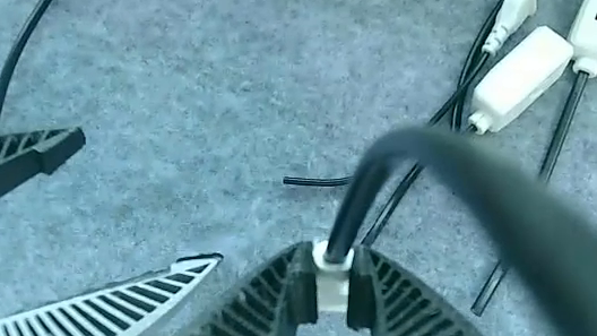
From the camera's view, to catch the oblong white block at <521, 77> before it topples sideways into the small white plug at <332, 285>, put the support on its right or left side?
Left.

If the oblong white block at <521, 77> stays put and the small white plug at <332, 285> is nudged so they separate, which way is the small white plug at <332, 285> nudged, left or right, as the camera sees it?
Left.

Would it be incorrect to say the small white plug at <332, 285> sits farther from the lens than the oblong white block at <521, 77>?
Yes.

